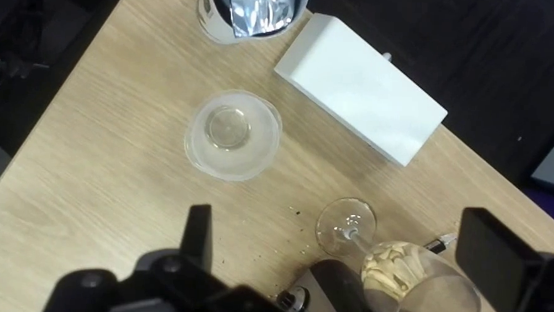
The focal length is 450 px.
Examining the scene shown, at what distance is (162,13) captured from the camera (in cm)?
48.6

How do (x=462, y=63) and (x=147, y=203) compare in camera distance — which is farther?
(x=462, y=63)

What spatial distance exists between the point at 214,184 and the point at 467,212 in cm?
40.8

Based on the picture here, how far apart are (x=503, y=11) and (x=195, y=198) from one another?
143.0 cm

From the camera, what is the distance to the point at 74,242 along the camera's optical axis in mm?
519

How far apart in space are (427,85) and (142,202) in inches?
49.16

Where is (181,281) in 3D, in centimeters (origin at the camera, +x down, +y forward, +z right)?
(3.0, 10.7, -2.3)

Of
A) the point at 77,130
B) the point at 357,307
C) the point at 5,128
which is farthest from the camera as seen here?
the point at 5,128

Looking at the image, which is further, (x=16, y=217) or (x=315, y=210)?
(x=315, y=210)

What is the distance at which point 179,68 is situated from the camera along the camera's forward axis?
0.50 metres

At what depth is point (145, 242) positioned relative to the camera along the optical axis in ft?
1.77

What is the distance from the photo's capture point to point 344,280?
493mm

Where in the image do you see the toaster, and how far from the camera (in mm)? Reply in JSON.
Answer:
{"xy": [318, 295], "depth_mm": 488}

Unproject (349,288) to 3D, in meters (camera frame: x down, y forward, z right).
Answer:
(0.138, 0.472, 0.075)

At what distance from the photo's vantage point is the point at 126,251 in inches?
21.10

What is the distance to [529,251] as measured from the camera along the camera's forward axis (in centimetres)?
13.2

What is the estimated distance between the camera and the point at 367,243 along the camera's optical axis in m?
0.60

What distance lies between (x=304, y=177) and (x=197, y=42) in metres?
0.20
